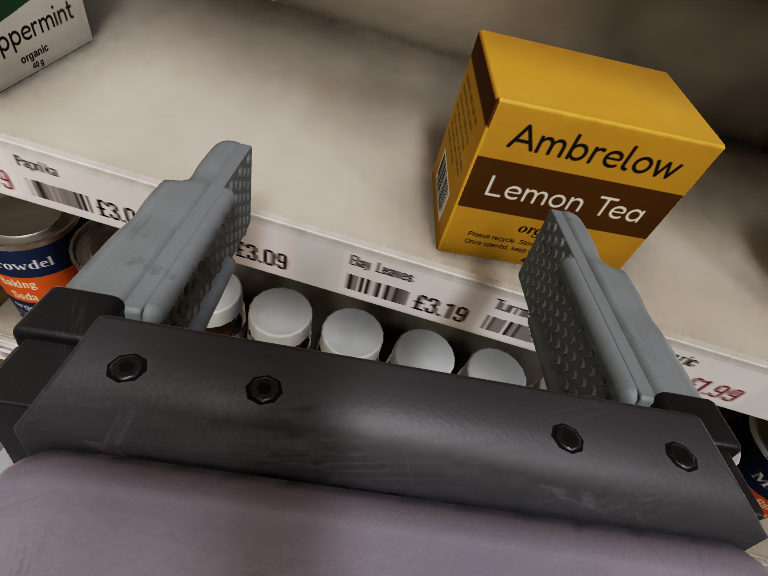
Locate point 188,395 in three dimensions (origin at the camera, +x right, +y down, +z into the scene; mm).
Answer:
(-25, 14, 58)

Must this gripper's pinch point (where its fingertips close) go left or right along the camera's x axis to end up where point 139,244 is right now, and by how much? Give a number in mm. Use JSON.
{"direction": "left", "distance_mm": 53}

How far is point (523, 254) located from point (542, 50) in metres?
0.09

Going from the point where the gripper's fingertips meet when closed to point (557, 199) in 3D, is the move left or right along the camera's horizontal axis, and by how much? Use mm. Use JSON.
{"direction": "right", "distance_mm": 66}

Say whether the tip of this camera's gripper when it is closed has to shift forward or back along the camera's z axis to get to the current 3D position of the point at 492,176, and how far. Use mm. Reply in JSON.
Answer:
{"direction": "forward", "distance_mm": 26}

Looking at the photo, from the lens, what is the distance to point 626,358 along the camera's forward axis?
3.84 inches

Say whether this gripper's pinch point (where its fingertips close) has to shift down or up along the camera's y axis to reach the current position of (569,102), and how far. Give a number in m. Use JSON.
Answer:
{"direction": "up", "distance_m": 0.042}

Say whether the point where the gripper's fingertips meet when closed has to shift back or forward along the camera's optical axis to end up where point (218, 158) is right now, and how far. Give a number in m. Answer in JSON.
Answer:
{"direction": "back", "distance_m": 0.026}

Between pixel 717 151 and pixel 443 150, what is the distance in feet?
0.37

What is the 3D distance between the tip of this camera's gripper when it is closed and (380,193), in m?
0.08

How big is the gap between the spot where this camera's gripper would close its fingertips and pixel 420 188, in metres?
0.09

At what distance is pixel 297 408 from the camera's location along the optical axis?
60 millimetres

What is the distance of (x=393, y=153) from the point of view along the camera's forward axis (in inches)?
10.03

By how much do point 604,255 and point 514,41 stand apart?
0.10 m

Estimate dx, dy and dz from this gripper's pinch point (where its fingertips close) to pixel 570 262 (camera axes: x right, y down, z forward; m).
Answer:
(0.047, 0.017, -0.027)

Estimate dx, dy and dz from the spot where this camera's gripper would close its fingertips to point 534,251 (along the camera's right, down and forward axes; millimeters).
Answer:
(46, 12, 2)

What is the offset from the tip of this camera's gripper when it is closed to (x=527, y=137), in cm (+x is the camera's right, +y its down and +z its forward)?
(4.7, -3.0, 1.3)

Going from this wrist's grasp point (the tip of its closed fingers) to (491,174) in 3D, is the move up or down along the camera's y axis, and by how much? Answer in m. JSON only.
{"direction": "up", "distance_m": 0.020}

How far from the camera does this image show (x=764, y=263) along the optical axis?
25.7cm

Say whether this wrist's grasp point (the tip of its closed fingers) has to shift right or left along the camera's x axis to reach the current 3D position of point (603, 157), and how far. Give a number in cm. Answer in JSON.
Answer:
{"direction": "right", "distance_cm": 7.7}
